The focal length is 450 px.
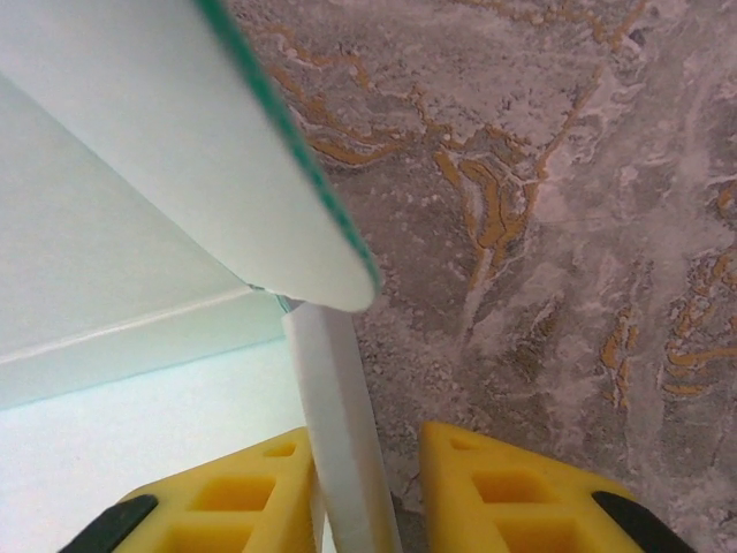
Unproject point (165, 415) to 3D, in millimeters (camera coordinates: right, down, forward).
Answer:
(-50, 34, 109)

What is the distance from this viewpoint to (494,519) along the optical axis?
2.30 inches

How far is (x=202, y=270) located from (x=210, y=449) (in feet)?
0.146

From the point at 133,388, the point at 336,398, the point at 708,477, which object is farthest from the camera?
the point at 133,388

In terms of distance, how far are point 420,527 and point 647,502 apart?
0.048 m

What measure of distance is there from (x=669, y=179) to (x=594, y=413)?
0.053m

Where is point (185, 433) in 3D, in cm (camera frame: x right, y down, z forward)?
(-4.5, 3.8, 10.8)

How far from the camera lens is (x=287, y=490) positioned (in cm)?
6.7

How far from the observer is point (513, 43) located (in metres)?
0.110

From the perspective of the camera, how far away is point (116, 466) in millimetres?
111

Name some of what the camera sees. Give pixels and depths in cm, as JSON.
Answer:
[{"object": "paper box", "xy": [138, 230], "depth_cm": 9.2}]

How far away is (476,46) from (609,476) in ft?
0.341

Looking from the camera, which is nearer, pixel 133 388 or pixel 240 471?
pixel 240 471

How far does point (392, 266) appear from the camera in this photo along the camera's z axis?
11.2 cm

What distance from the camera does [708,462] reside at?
8.8 centimetres

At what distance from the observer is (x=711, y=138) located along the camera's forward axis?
95 mm

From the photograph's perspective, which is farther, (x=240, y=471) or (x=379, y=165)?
(x=379, y=165)

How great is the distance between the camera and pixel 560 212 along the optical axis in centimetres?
10.2
